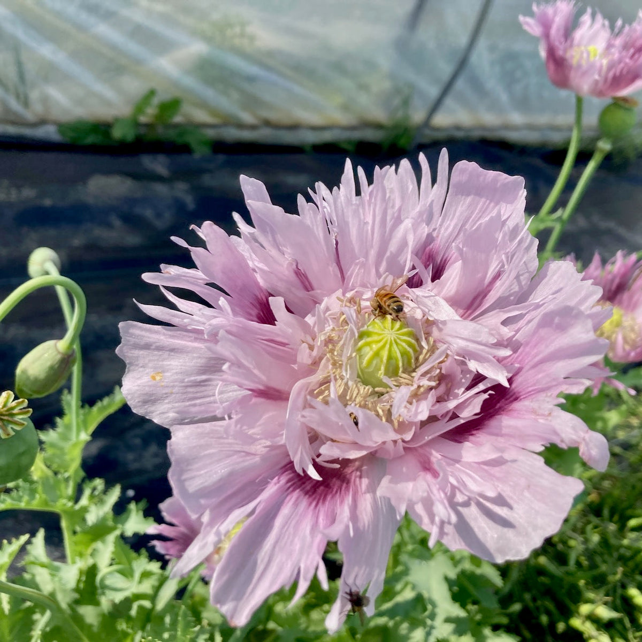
(1) In the actual world, the cluster of stamens seen at 348,369 is how far from the hairy green stem seen at 76,348? Use a full sentence.
Solution: The direct distance between the cluster of stamens seen at 348,369 and the hairy green stem seen at 76,348 works out to 10.7 cm.
(2) In the actual world, the green leaf seen at 67,436 is how far from the green foliage clump seen at 140,128? Use a full sentence.
Solution: The direct distance between the green leaf seen at 67,436 and the green foliage clump seen at 140,128 works out to 70.9 cm.
(3) In the actual world, the pink poppy flower seen at 365,381 is how far from the green seed pod seen at 384,350? Use a full sentence.
Solution: The direct distance between the pink poppy flower seen at 365,381 and the green seed pod seen at 384,350 works out to 1.1 cm.
(4) In the actual world, pixel 528,466 is how far from pixel 195,377? Use a full sentence.
Solution: The direct distance between pixel 528,466 and pixel 195,377 works out to 9.2 cm.
(5) In the actual world, pixel 136,40 is how far from pixel 478,341? Use a full sentence.
Solution: The direct distance between pixel 136,40 and pixel 478,341 works out to 88.3 cm.
